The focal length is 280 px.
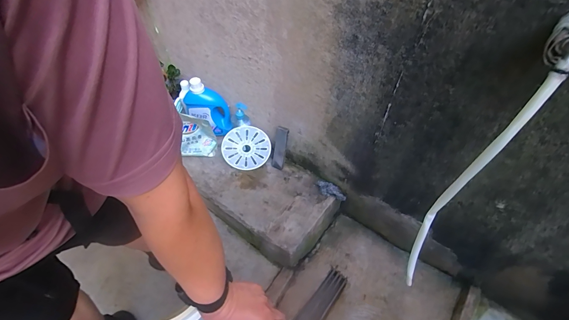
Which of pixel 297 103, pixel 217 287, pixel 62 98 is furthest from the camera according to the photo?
pixel 297 103

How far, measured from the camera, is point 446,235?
98.1 centimetres

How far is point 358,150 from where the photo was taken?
1.000 m

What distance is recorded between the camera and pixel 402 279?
1104mm

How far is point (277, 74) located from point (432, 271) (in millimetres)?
983

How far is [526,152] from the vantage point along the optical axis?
67.3 cm

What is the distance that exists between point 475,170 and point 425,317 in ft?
2.394

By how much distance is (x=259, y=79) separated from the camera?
3.546 feet

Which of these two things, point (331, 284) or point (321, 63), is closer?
point (321, 63)

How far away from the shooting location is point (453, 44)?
639 mm

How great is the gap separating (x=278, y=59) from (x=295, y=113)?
0.214 m

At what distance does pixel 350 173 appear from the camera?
1098 millimetres

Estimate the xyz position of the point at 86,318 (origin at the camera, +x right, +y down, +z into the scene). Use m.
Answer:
(-0.548, 0.438, 0.777)

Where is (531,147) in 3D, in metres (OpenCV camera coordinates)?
(0.582, -0.030, 0.660)

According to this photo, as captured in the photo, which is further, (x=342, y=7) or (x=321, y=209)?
(x=321, y=209)

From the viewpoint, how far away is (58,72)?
0.566 ft

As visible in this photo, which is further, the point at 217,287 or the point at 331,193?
the point at 331,193

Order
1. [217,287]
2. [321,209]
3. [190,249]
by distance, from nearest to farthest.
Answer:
[190,249], [217,287], [321,209]

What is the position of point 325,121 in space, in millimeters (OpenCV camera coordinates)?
(147, -136, 1003)

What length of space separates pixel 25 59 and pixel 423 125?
84.2 centimetres

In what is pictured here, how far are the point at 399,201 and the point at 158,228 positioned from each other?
0.930 metres

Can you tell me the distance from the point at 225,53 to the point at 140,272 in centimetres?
93.6

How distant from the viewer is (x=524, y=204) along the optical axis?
0.745 meters
